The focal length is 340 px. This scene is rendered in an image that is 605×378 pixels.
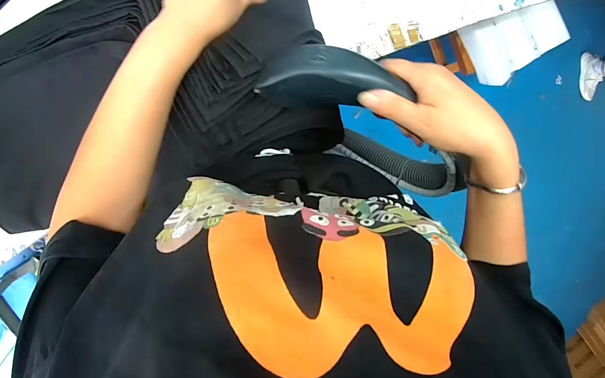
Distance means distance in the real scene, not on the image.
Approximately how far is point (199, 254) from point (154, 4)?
0.281 m

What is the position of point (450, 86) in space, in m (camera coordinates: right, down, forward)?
(0.129, -0.089, 0.269)

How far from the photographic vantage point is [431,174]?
1.394ft

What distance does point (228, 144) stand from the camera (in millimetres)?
347

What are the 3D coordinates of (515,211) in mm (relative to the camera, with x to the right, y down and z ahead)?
(204, 20, 281)

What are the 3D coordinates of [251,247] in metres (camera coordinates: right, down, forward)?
(-0.025, 0.029, 0.166)

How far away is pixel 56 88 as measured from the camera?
1.052ft

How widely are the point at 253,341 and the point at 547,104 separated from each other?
74.14 inches

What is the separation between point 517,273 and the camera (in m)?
0.295

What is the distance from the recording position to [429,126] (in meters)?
0.270

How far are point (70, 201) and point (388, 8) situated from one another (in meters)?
0.416

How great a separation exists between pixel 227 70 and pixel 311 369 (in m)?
0.281

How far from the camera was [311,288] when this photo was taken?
161 mm

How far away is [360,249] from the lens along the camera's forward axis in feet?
0.591

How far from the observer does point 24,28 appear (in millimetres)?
305

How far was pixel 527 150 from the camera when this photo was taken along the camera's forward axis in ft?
4.681

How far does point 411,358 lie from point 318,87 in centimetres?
22.8
